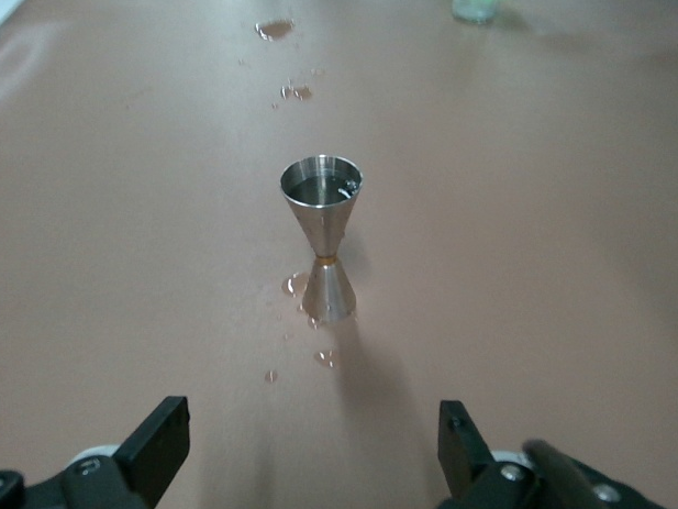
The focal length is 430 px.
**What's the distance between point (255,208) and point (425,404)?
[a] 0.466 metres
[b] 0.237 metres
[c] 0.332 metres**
b

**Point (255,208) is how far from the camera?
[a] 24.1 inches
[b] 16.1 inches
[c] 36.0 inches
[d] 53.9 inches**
b

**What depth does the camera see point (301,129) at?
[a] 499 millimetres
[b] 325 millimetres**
a

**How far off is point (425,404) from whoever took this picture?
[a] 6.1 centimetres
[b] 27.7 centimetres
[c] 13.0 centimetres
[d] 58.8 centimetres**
b

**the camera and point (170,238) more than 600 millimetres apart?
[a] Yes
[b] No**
b

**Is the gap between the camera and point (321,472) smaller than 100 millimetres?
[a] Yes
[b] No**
b

